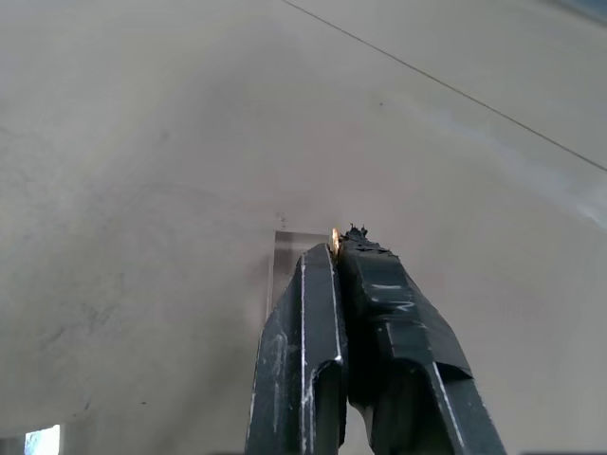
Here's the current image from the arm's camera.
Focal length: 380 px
Query: The point at x=67, y=126 closer than 240 mm to the lens? True or false?
Result: true
Query: Give the depth of the point at x=320, y=309 relative to the camera. Use millimeters.
Result: 66
Query: The point at x=280, y=346 is how far from the camera? Use millimeters.
Result: 62
Query: What's the length of the vector from the point at x=113, y=108 to the point at x=67, y=126? Use millimeters.
Result: 18
Query: The point at x=113, y=108 — depth? Use millimeters.
Result: 145
Query: Work out how far the point at x=237, y=316 is from the point at x=280, y=346. Use millimeters.
Result: 58
Query: Depth to the point at x=237, y=316, please. Use millimeters.
Result: 116
Query: Ranking the point at x=347, y=159 and the point at x=127, y=239 by distance from the camera, which comes out farther?
Result: point at x=347, y=159
